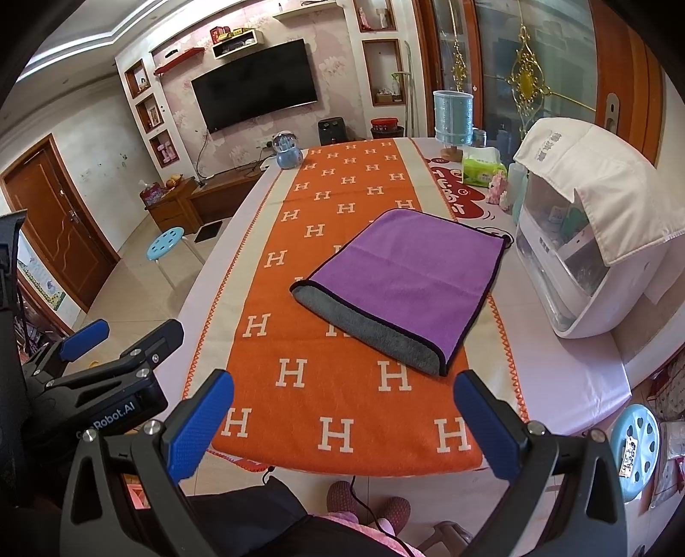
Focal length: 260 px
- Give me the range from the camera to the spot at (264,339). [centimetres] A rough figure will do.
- 42 cm.
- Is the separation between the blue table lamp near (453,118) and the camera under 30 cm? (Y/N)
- N.
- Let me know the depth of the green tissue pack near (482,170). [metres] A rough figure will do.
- 0.60 m.
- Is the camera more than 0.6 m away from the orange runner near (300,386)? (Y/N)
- N.
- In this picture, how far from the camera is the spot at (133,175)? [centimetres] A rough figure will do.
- 244 cm.
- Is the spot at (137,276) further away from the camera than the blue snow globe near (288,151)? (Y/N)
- Y.
